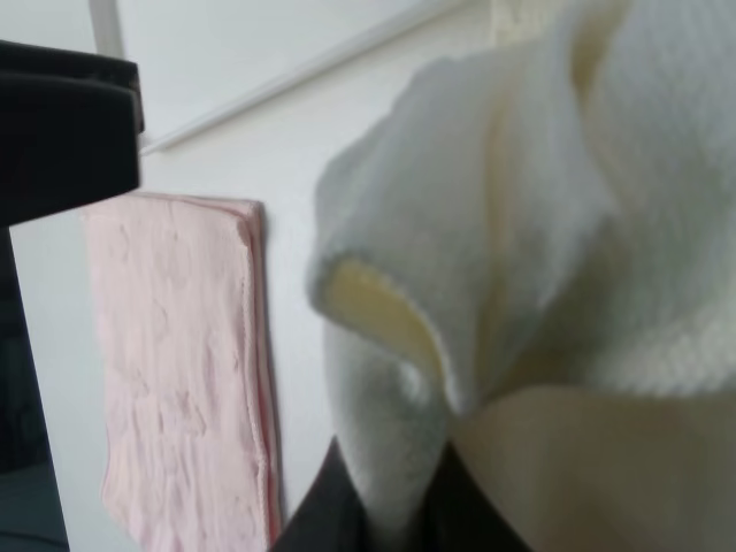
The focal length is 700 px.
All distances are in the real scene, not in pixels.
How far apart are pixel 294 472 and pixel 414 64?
0.618 feet

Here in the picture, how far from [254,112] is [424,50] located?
100 millimetres

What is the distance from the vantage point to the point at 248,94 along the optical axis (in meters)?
0.29

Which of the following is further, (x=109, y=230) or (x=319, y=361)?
(x=109, y=230)

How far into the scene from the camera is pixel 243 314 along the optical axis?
0.32 m

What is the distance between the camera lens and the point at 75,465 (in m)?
0.62

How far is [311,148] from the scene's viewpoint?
0.27m

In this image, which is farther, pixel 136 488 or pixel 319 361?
pixel 136 488

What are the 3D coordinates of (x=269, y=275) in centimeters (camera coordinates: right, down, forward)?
(-4.4, -0.1, 30.4)

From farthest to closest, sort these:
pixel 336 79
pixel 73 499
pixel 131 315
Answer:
pixel 73 499 > pixel 131 315 > pixel 336 79

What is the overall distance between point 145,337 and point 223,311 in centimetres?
11.1

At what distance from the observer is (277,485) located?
330mm

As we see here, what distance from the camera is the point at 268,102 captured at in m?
0.28

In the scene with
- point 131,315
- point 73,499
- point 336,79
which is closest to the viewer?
point 336,79

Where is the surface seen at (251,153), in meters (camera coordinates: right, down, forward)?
(-0.051, -0.053, 0.299)

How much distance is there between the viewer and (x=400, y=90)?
22.4 cm

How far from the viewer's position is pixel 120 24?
37.8 cm

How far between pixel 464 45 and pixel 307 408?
166 millimetres

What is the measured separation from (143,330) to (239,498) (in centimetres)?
12.2

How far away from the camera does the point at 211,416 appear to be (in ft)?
1.20

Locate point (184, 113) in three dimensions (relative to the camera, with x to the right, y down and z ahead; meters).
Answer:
(-0.090, -0.080, 0.341)

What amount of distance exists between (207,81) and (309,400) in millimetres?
150
